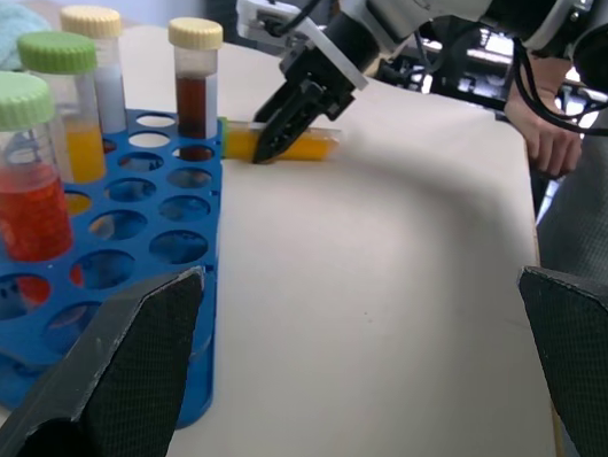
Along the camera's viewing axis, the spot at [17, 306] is 0.198m out.
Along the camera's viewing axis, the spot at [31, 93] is 0.175m out.
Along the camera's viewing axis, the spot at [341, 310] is 0.263m out.
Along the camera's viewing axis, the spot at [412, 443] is 0.198m out.
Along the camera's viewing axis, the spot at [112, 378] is 0.063m out.
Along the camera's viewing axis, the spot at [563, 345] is 0.081m out.
